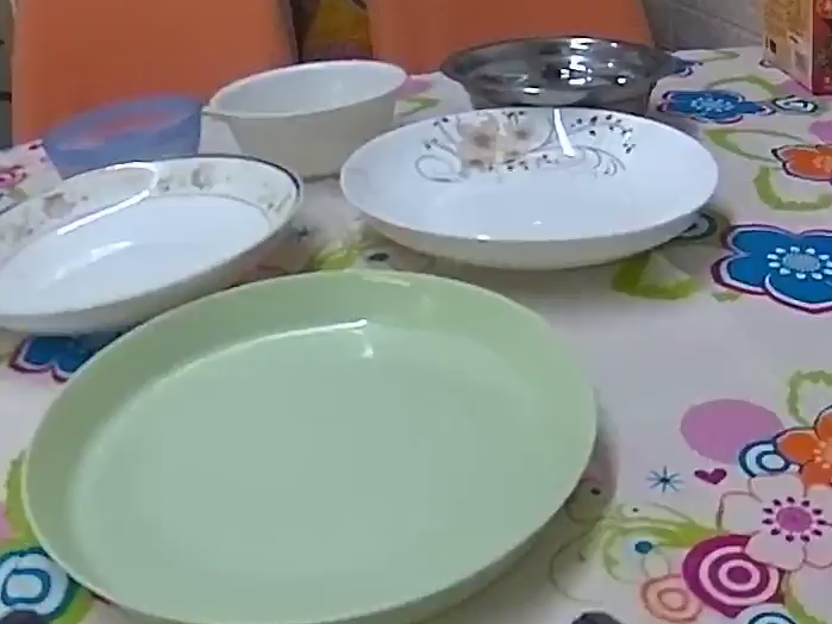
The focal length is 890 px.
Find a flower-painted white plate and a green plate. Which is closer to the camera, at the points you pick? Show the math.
Flower-painted white plate: pixel (483, 187), depth ~ 45.0 cm
Green plate: pixel (298, 461), depth ~ 28.5 cm
Compare the depths: 28.5 < 45.0
Answer: green plate
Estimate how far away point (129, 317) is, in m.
0.34
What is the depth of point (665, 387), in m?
0.29
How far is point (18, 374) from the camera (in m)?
0.36
